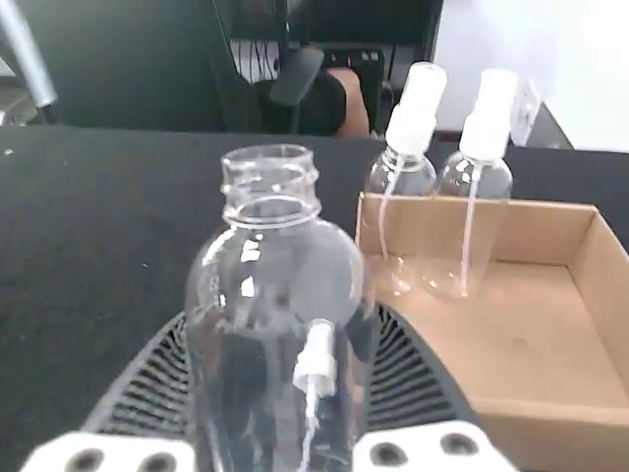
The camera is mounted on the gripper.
Query: Let me know the depth of point column 432, row 370.
Result: Maybe 120 mm.
Query: How far away does point column 587, row 281 sit from the point where this was shot?
Result: Its depth is about 285 mm.
Query: How far into the scene is point column 465, row 351, counting from the camera?
Result: Estimated at 261 mm.
Query: how far between point column 87, row 147 and point column 465, row 351
Result: About 375 mm, straight-line.
Query: If you stretched a string from point column 152, row 320 straight to point column 137, row 187, how long would it be?
Result: I get 142 mm.
